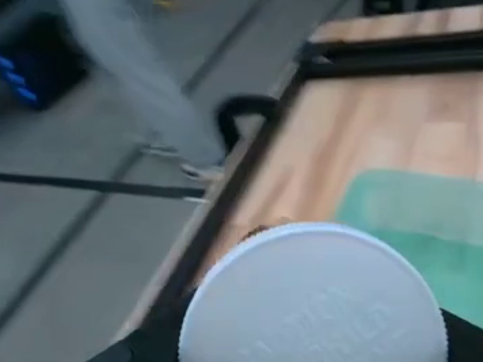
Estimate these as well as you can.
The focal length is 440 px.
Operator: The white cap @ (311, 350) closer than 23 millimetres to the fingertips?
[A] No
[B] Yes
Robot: [A]
